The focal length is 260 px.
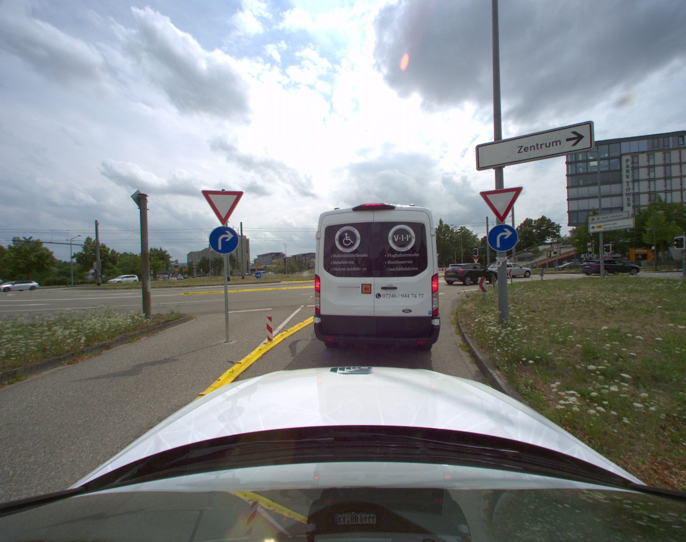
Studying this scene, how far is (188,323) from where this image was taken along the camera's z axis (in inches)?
297

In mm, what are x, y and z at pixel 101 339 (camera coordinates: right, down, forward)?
(-5062, 1415, 5276)

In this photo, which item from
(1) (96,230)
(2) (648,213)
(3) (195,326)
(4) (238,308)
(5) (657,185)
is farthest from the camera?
(5) (657,185)

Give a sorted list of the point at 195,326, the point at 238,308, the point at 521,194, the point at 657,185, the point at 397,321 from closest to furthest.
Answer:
the point at 397,321, the point at 521,194, the point at 195,326, the point at 238,308, the point at 657,185

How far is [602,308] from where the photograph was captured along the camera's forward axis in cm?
694

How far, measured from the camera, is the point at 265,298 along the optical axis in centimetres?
1310

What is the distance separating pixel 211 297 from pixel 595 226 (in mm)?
27323

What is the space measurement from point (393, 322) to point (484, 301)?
601 cm

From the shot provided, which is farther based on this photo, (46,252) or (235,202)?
(46,252)

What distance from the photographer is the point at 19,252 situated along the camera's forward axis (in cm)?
4653

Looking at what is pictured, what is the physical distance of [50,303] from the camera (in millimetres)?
14629

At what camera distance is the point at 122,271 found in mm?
73283

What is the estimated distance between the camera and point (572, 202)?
61.0 meters

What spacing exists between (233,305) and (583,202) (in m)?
80.0

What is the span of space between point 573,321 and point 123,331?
33.5 feet

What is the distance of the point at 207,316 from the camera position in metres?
8.51

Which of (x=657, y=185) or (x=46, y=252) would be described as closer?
(x=46, y=252)

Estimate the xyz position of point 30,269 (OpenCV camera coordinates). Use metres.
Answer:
(-57.49, 0.01, 46.48)

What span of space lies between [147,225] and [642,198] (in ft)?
293

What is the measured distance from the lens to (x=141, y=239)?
749 centimetres

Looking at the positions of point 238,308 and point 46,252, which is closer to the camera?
point 238,308

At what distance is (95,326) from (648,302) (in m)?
14.8

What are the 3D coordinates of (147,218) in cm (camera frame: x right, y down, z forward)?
(-601, -150, 769)
